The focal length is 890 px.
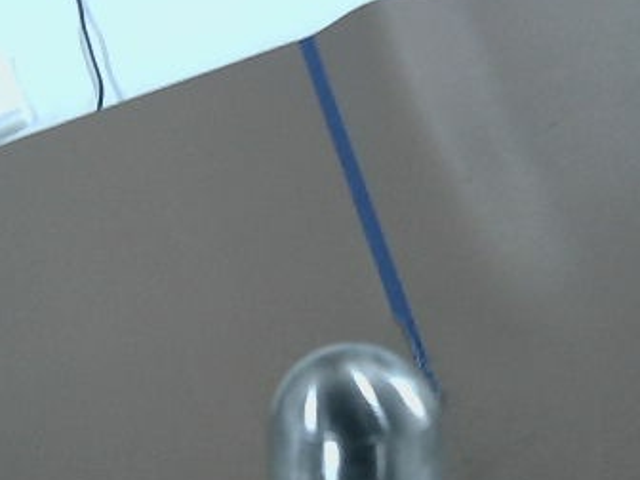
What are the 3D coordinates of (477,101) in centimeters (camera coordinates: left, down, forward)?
(-9.6, -8.5, 55.2)

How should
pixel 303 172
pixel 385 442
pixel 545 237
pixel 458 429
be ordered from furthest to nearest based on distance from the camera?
pixel 303 172 → pixel 545 237 → pixel 458 429 → pixel 385 442

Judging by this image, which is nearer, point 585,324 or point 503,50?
point 585,324

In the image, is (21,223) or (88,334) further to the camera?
(21,223)

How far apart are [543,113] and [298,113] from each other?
0.150m

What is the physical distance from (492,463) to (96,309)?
248 mm

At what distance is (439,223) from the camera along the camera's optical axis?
52.5 centimetres

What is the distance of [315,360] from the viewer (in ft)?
0.379

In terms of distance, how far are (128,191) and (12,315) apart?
0.105 m

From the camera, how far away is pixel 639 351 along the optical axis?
481 mm

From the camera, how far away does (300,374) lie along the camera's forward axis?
0.377ft

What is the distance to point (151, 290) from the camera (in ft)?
1.747

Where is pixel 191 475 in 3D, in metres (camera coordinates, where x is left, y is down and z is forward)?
(0.072, 0.131, 0.486)

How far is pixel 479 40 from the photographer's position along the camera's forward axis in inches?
22.40

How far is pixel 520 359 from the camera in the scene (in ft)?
1.600

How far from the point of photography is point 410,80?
0.565 metres

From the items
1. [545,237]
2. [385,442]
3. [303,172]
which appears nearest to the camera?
[385,442]

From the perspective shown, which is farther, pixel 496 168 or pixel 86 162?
pixel 86 162

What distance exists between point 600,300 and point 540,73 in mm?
149

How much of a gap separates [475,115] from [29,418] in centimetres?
32.3

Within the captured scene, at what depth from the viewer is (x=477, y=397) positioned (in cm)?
48.2

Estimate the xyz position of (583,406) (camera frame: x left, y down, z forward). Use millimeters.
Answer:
(-140, 89, 473)
